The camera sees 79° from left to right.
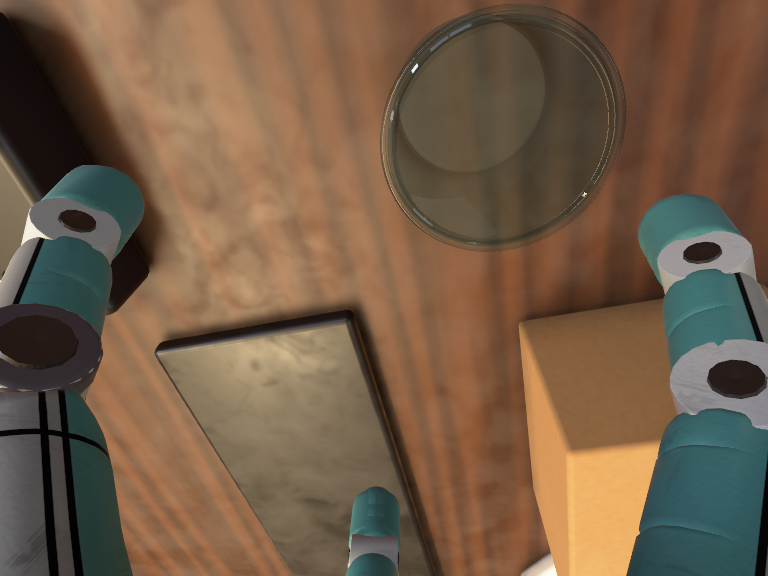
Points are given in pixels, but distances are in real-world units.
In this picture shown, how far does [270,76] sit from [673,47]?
23.5 centimetres

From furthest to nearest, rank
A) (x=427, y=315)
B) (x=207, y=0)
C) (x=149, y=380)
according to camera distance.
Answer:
(x=149, y=380)
(x=427, y=315)
(x=207, y=0)

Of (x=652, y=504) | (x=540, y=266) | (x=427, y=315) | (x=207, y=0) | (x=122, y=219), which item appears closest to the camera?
(x=652, y=504)

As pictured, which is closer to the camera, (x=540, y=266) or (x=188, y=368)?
(x=540, y=266)

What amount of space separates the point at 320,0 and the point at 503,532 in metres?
0.544

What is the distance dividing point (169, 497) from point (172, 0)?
479 millimetres

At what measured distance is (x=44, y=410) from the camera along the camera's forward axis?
0.054 m

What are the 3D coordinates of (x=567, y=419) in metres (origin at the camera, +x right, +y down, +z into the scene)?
(0.111, 0.080, 0.282)

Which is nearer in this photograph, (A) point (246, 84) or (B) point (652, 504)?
(B) point (652, 504)

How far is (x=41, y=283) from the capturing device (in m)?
0.067

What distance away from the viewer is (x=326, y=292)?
0.362 metres

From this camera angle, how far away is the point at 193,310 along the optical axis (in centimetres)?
37.5

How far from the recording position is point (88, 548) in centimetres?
4.7

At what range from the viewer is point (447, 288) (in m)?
0.357

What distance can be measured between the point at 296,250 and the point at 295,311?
0.182 feet

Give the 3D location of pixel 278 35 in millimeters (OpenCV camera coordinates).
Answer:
(-61, -146, 269)

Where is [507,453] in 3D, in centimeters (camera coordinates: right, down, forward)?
(12.2, 16.3, 45.8)

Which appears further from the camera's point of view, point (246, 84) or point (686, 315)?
point (246, 84)

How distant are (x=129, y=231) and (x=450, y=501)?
49.0 cm

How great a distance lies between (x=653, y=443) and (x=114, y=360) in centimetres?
41.3

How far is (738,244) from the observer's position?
77mm

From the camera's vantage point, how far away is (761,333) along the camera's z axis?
6.4 centimetres

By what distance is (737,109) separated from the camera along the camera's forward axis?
28.3 cm
